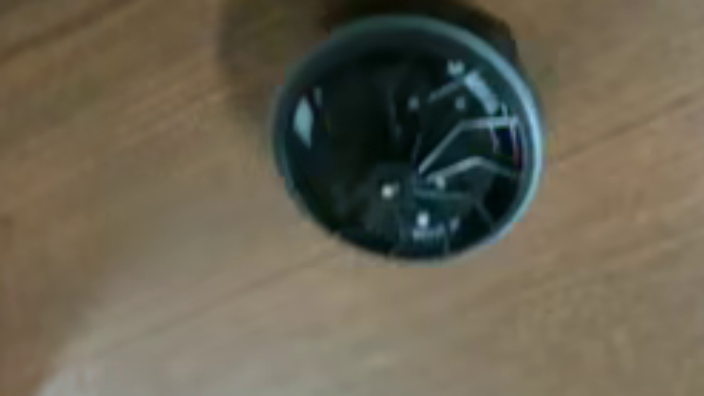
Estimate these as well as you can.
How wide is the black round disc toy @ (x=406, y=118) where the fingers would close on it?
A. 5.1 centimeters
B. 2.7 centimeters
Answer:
A
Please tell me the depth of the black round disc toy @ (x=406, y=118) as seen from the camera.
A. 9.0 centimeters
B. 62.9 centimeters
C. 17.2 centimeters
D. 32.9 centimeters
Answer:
C
